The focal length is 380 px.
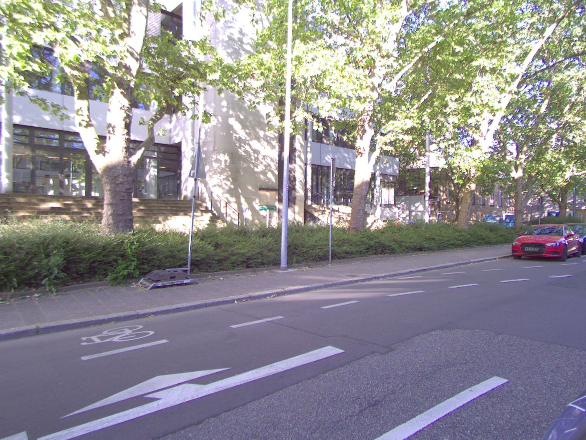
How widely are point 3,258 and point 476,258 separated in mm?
14702

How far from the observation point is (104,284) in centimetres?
748

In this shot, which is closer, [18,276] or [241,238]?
[18,276]

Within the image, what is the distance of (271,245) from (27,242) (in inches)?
235

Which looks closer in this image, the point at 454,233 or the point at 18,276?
the point at 18,276

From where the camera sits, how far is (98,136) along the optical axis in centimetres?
872

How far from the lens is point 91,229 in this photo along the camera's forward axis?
894 cm

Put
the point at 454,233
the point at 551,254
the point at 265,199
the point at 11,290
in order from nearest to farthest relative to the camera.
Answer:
1. the point at 11,290
2. the point at 551,254
3. the point at 454,233
4. the point at 265,199

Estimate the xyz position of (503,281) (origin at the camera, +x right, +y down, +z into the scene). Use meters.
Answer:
(5.22, 1.46, 9.68)

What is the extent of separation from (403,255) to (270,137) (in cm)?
981

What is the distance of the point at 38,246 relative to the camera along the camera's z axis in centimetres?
683

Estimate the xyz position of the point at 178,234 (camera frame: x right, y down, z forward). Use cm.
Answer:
(-289, 36, 949)

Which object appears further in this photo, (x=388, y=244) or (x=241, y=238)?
(x=388, y=244)

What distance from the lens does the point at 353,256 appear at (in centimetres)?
1287

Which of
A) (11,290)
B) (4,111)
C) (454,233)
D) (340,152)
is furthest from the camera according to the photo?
(340,152)

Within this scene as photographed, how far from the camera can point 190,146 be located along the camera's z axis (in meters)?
18.5

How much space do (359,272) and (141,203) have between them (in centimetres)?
1038

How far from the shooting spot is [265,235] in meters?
11.7

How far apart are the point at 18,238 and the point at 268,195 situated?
14169mm

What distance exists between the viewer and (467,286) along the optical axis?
29.0 ft

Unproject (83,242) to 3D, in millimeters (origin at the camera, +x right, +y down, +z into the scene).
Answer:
(-4205, 431, 7452)

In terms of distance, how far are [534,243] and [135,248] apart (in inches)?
585

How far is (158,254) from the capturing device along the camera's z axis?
8244 millimetres
